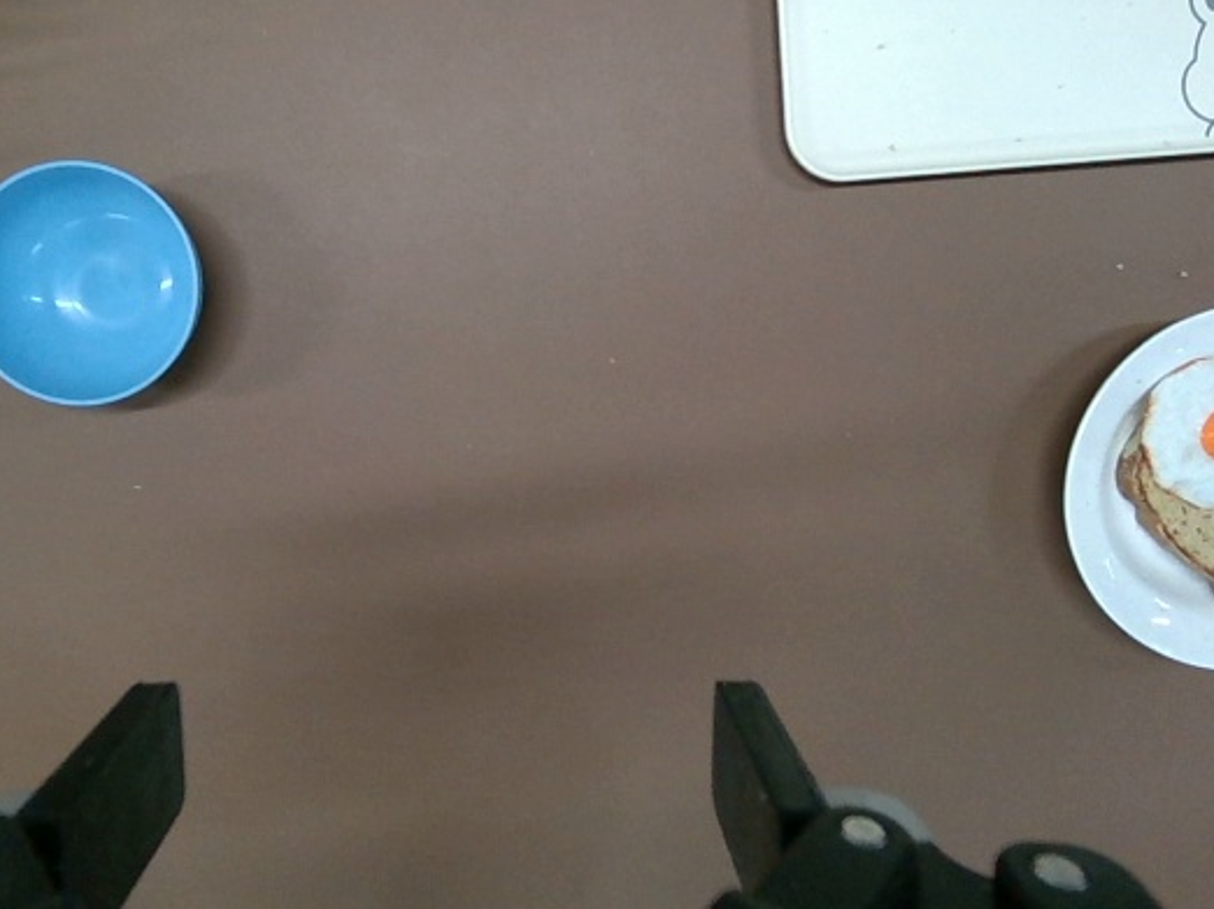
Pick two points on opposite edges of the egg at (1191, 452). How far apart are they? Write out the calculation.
Real size ≈ 8.2 cm
Endpoints: (1191, 363), (1191, 500)
Size in pixels = 500 − 363 = 137 px
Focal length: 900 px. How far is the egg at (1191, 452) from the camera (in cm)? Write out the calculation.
Distance = focal length × real size ÷ size in pixels = 900 × 8.2 ÷ 137 = 53.9 cm
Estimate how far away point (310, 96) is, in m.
0.537
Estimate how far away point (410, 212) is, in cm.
54.3
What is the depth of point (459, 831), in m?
0.570
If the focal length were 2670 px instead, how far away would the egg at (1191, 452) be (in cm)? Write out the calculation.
Distance = focal length × real size ÷ size in pixels = 2670 × 8.2 ÷ 137 = 159.8 cm
